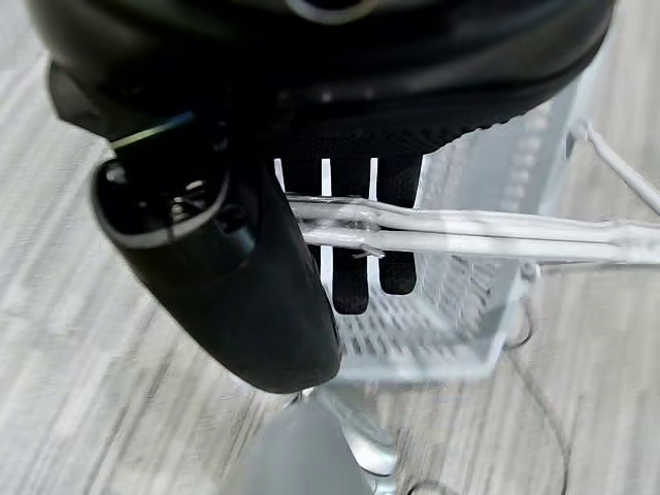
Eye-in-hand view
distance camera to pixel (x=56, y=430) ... 56.6 cm
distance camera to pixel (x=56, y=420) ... 57.0 cm
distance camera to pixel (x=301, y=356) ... 7.6 cm
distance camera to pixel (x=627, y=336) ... 62.3 cm
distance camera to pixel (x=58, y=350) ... 60.4 cm
